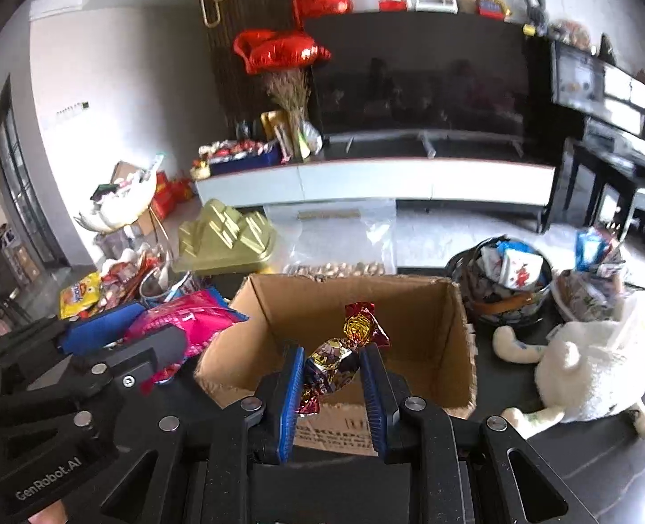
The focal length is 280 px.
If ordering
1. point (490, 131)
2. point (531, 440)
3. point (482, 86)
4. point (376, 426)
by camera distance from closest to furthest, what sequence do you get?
point (376, 426) < point (531, 440) < point (482, 86) < point (490, 131)

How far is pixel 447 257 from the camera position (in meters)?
1.155

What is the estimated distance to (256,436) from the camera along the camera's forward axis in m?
0.065

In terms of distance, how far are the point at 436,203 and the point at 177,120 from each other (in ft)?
8.881

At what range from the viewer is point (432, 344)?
318mm

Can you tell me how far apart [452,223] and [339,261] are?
3.755 feet

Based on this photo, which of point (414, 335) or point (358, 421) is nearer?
point (358, 421)

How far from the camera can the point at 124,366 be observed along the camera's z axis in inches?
3.37

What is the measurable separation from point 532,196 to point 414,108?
766 mm

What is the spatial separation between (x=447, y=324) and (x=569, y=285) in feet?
1.076

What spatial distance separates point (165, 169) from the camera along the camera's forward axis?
2.344m

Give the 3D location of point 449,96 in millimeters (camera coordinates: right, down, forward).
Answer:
(648, -876, 1147)

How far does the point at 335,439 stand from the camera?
0.743 ft

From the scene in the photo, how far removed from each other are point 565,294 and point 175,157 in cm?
312.1

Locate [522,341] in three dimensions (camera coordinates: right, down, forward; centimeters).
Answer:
(30.2, 11.7, 32.6)

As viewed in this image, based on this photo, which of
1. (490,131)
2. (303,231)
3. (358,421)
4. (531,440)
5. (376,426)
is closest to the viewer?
(376,426)

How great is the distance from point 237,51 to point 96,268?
181.8 cm

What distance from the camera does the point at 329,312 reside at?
32.6 cm

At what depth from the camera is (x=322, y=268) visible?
456 millimetres

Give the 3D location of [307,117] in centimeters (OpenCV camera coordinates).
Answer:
(-8.9, -79.0, 136.2)

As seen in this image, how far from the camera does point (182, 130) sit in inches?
98.08

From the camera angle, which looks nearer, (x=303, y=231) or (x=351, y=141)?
(x=303, y=231)
